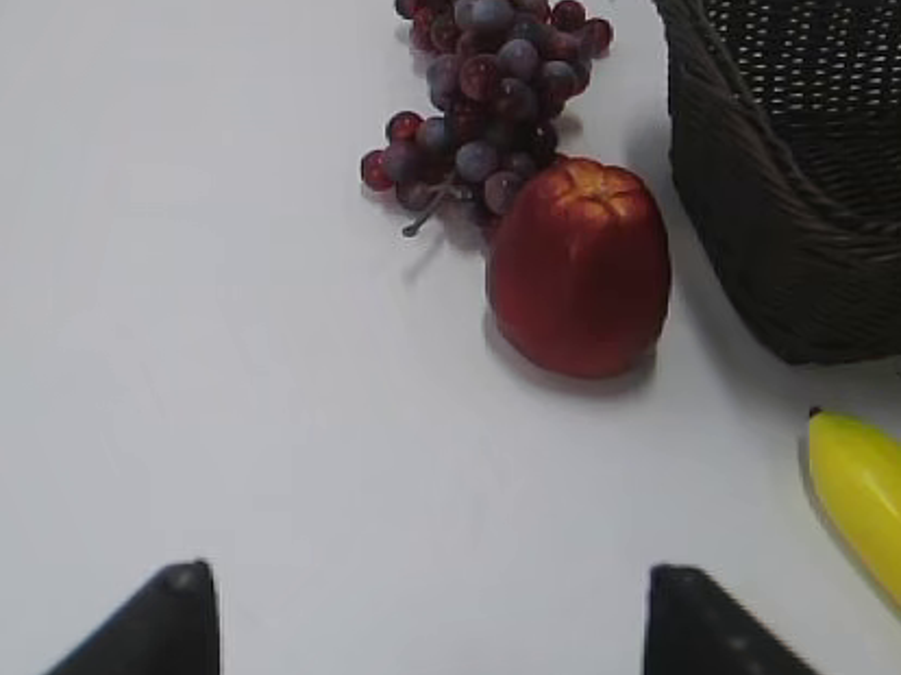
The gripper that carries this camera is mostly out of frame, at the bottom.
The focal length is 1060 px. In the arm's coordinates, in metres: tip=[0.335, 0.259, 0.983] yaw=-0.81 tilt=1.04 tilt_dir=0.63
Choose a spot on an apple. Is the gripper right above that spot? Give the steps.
Apple: pixel (582, 264)
Where the gripper would land: below the image
Error right in the image ≈ 0.095 m
Error up in the image ≈ 0.229 m
Image right, in the arm's axes = (cos(yaw), sin(yaw)) = (cos(-0.81), sin(-0.81)) = (0.689, -0.724)
Image up, in the arm's axes = (-sin(yaw), cos(yaw)) = (0.724, 0.689)
Move = error right × image right + error up × image up = 0.095 × (0.689, -0.724) + 0.229 × (0.724, 0.689) = (0.231, 0.089) m
Target = tip + move = (0.335, 0.259) + (0.231, 0.089) = (0.566, 0.348) m
Distance to move = √(0.231² + 0.089²) = 0.248 m
Lined up (within 0.02 m)? 0.248 ≥ 0.02, so no
